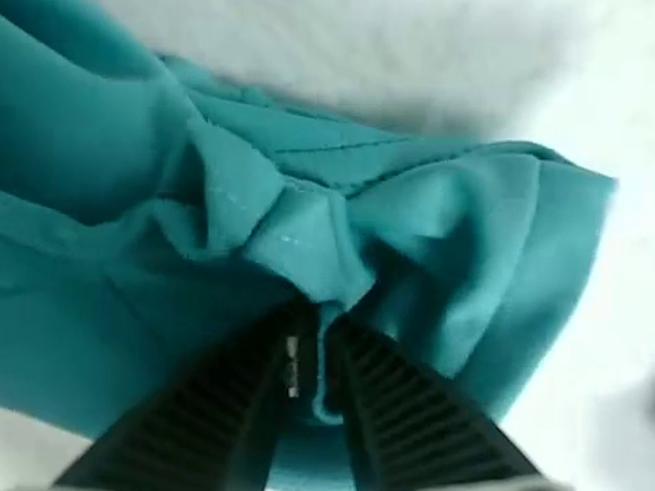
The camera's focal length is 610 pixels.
depth check: the spot at pixel (541, 437) beyond the spot at pixel (379, 52)?
a) Yes b) No
Answer:
a
Is it the case that the spot at pixel (10, 30) lies farther from the camera than the spot at pixel (421, 436)?
a) Yes b) No
Answer:
a
What distance is the spot at pixel (305, 153) from the camera at?
a) 14 centimetres b) 19 centimetres c) 7 centimetres d) 10 centimetres
Answer:
a
Need depth of the spot at pixel (567, 430) from the camera.
a) 4 centimetres b) 2 centimetres c) 9 centimetres d) 19 centimetres
Answer:
d
So how far away from us is the spot at pixel (597, 415) in this picture?
a) 10 centimetres b) 5 centimetres c) 19 centimetres d) 35 centimetres
Answer:
c
How far is the spot at pixel (305, 153) located from the spot at pixel (10, 30)?
a) 14 centimetres b) 7 centimetres
Answer:
b
